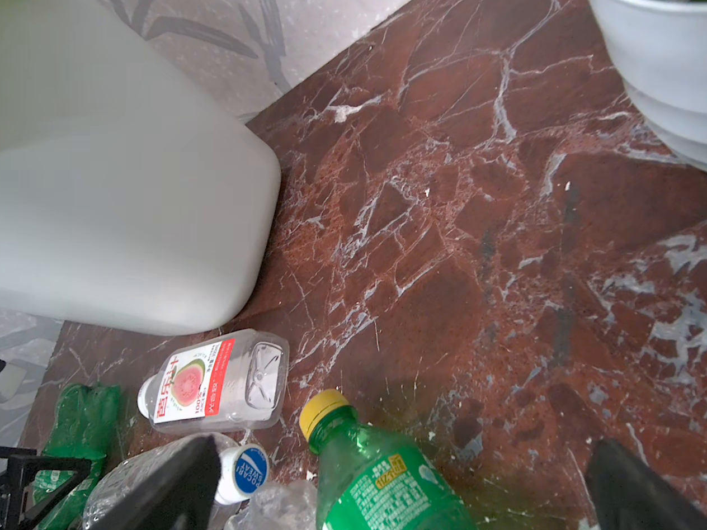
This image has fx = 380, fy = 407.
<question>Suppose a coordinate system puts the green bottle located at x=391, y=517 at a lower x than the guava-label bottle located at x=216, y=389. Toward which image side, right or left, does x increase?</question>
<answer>left</answer>
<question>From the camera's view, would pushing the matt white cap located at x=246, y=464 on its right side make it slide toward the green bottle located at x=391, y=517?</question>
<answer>no</answer>
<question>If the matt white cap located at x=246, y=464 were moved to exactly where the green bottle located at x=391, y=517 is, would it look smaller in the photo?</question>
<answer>no</answer>
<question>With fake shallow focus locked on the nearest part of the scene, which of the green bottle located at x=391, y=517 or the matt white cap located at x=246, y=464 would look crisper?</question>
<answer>the green bottle</answer>
